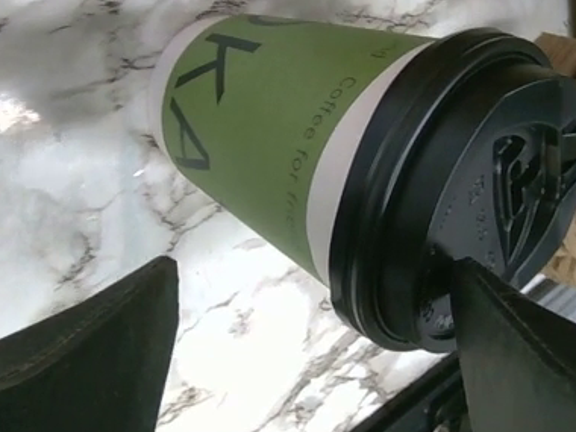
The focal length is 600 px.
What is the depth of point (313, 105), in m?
0.14
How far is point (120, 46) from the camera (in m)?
0.19
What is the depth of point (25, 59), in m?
0.17
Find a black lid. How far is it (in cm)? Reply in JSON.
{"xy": [472, 164], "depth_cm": 12.8}
